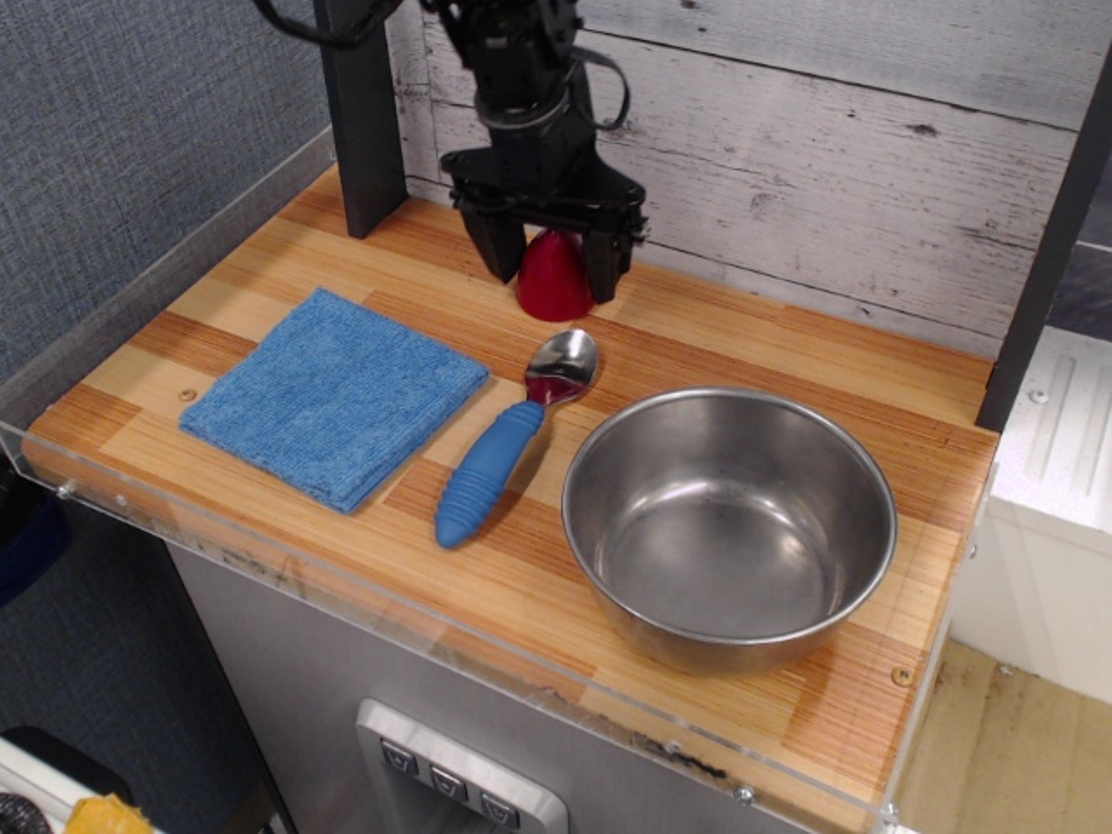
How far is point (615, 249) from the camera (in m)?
0.482
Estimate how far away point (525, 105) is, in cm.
43.5
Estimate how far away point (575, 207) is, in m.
0.491
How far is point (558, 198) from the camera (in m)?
0.471
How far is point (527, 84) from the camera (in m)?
0.426
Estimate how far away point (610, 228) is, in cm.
47.4
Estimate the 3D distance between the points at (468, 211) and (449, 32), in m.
0.100
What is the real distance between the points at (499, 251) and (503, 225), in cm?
1.3
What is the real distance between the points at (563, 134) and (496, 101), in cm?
3.8
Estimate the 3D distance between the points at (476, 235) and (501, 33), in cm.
11.8
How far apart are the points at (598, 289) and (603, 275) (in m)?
0.013
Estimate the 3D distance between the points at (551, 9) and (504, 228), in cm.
13.6
